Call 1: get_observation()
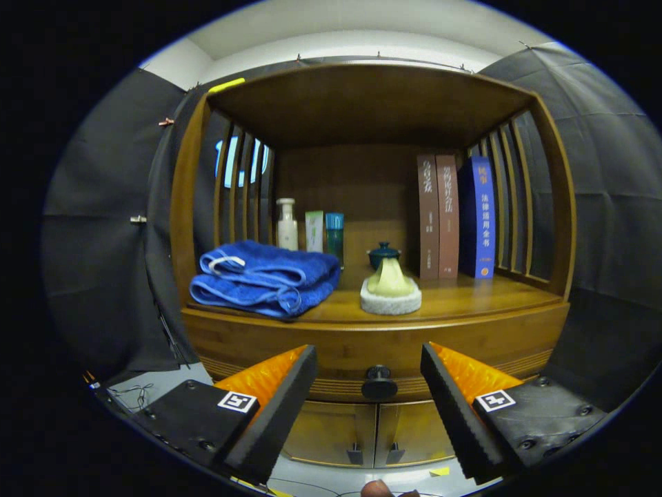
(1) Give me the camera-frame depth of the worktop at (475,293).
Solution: About 267 mm
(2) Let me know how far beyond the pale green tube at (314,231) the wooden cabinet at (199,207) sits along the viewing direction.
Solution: About 459 mm
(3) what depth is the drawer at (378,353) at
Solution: About 214 mm
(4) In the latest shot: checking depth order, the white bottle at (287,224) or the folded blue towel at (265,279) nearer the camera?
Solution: The folded blue towel
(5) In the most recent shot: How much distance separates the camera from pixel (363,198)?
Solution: About 547 mm
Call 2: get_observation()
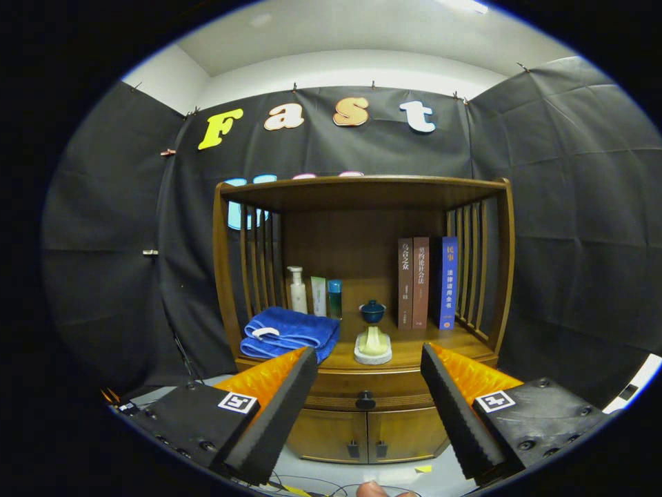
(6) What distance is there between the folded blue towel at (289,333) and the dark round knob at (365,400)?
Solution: About 213 mm
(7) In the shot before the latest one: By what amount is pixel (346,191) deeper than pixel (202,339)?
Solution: About 306 mm
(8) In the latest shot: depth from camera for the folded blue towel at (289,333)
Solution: About 421 mm
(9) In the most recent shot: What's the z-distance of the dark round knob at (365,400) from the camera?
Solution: About 326 mm
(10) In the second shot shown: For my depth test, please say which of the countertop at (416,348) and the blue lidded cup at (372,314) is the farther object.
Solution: The blue lidded cup
